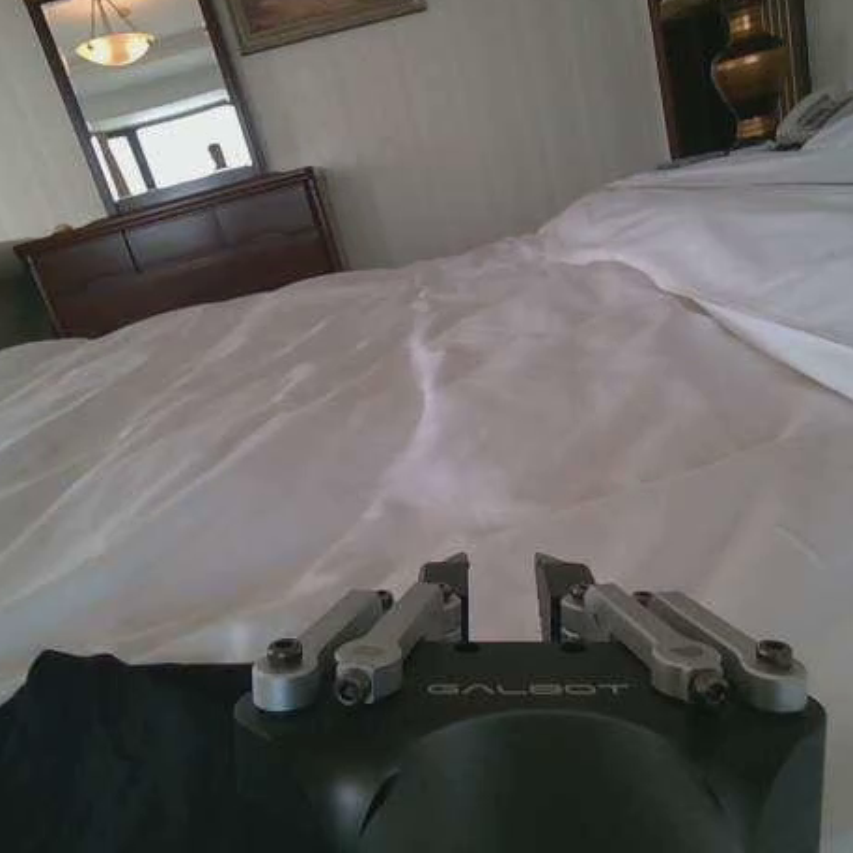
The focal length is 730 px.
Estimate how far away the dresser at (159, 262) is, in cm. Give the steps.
True span ≈ 111.7 cm
Edges: (41, 295), (327, 216)
Span in pixels = √((327 - 41)² + (295 - 216)²) = 297 px
Distance from the camera = focal length · true span / span in pixels = 730 · 111.7 / 297 = 274.5 cm
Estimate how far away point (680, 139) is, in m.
3.169
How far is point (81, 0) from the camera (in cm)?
283.9
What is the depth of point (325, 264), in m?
2.827
